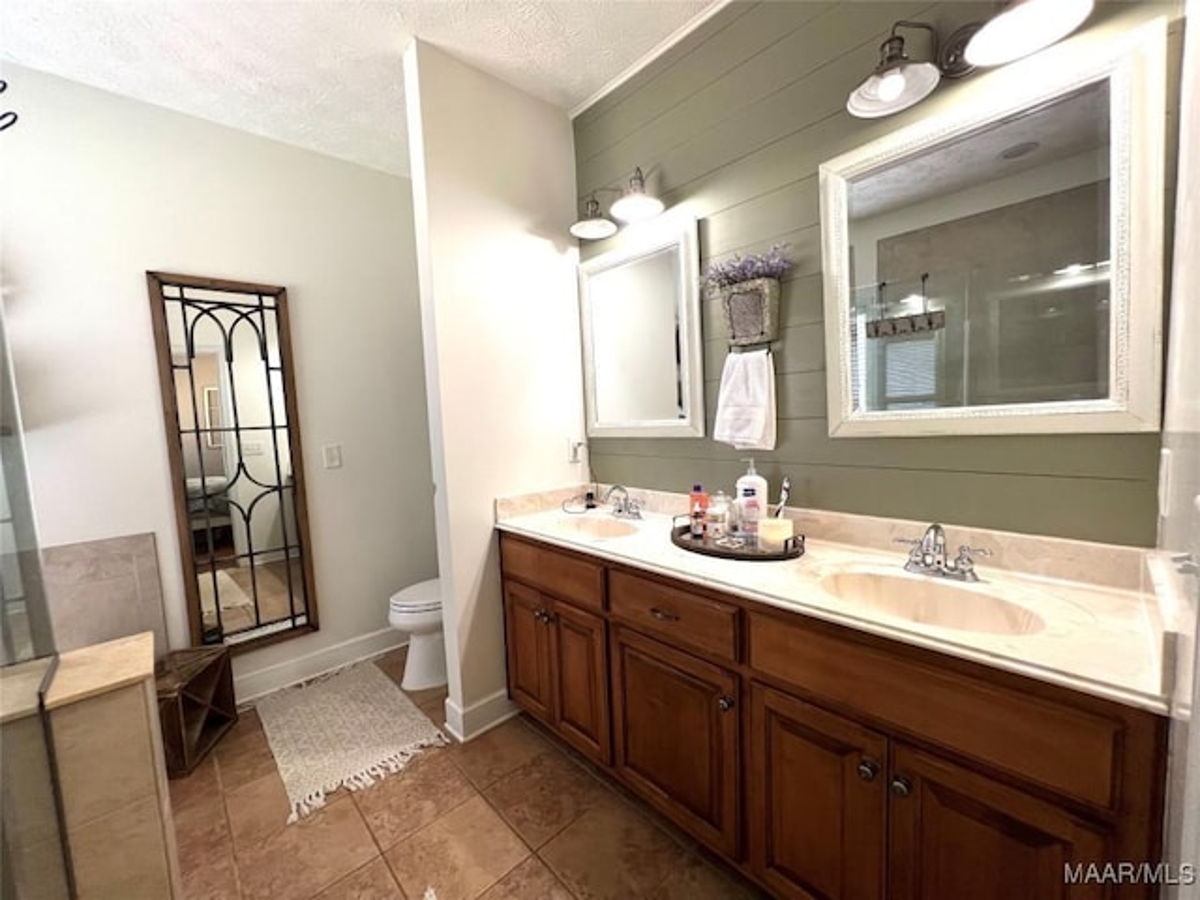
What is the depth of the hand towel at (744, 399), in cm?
166.0
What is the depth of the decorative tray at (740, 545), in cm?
143.8
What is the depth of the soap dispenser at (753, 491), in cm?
155.7
